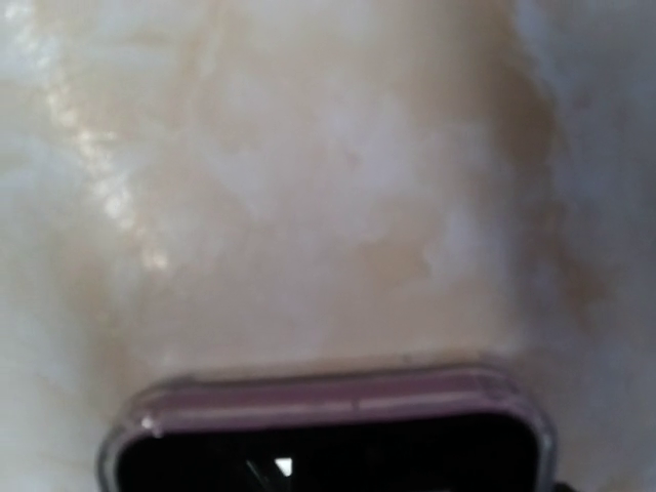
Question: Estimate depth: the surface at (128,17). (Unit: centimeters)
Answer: 7

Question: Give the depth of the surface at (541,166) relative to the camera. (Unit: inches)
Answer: 3

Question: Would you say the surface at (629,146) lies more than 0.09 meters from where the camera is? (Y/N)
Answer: N.

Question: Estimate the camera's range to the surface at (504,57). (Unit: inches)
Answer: 3

